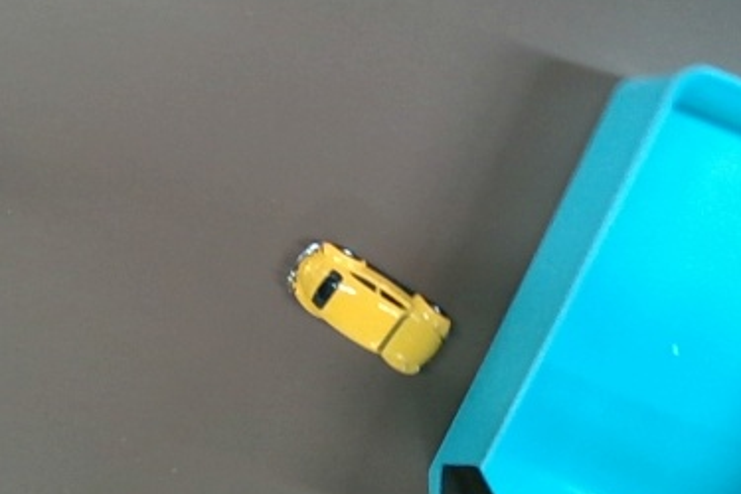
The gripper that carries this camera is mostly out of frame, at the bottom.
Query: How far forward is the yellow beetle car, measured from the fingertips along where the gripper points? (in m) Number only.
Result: 0.309
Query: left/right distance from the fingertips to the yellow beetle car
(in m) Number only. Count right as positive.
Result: +0.074
